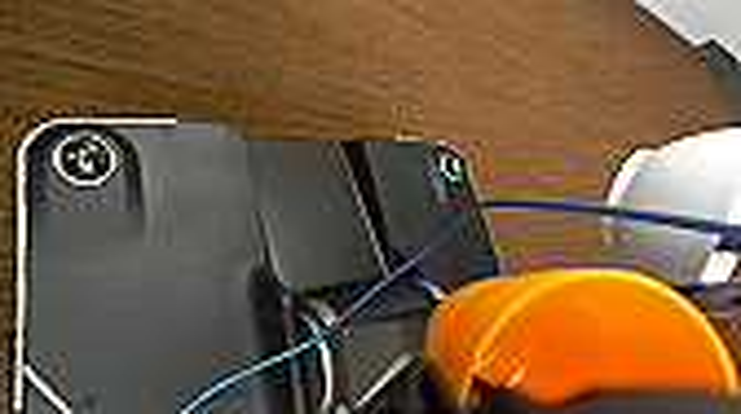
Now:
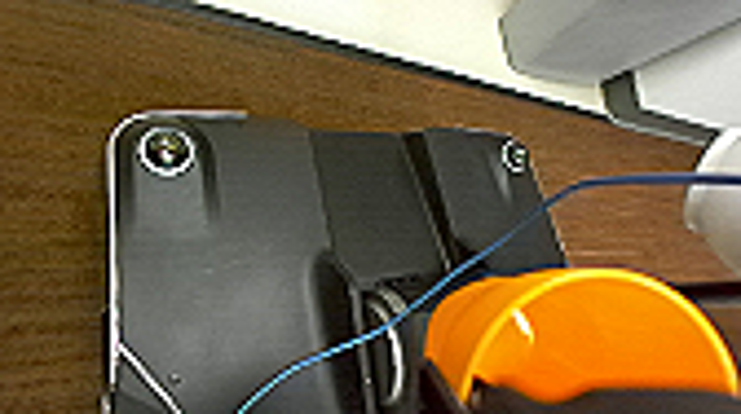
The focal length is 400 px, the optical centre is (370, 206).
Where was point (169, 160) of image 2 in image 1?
[88, 170]
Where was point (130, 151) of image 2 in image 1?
[43, 160]
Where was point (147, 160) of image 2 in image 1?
[63, 170]
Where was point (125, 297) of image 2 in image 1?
[34, 316]
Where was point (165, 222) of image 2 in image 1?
[82, 234]
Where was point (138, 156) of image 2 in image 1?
[53, 165]
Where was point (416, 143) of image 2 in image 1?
[355, 150]
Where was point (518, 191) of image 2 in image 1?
[455, 199]
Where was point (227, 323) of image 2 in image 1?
[150, 340]
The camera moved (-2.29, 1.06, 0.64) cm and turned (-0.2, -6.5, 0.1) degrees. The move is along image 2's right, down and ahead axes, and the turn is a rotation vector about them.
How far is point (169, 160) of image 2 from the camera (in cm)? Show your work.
Match in image 1: (88, 170)
Lens distortion: small
Without the rotation = (88, 170) rotated by (0.2, 6.5, -0.1) degrees = (151, 172)
Disparity in x = 151 - 169 = -18 px
Pixels from centre = 151 - 370 = -219 px
Depth = (focal length * move right - pixels from centre * move ahead) / disparity = (400 * (-2.29) - (-219) * 0.64) / (-18) = (-916 - (-140.16)) / (-18) = -775.84 / (-18) = 43.1 cm
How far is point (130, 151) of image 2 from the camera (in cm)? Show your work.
Match in image 1: (43, 160)
Lens distortion: small
Without the rotation = (43, 160) rotated by (0.2, 6.5, -0.1) degrees = (112, 163)
Disparity in x = 112 - 130 = -18 px
Pixels from centre = 112 - 370 = -258 px
Depth = (focal length * move right - pixels from centre * move ahead) / disparity = (400 * (-2.29) - (-258) * 0.64) / (-18) = (-916 - (-165.12)) / (-18) = -750.88 / (-18) = 41.7 cm
